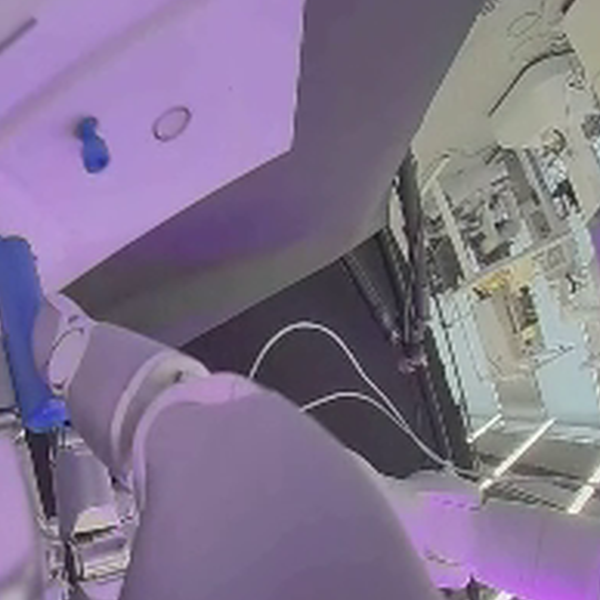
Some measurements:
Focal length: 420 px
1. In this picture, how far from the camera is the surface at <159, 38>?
174mm
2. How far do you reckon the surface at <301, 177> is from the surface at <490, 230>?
3339mm
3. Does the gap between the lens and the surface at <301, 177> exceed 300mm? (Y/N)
Y
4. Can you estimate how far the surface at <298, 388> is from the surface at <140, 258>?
457mm
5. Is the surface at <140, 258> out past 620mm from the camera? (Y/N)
N
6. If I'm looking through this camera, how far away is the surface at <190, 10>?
173mm
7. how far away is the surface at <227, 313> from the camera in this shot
712mm
